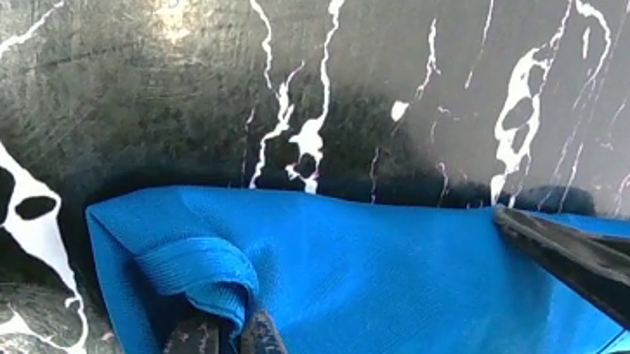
**from the fingertips, is the blue cloth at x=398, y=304 under 9 centimetres away**
yes

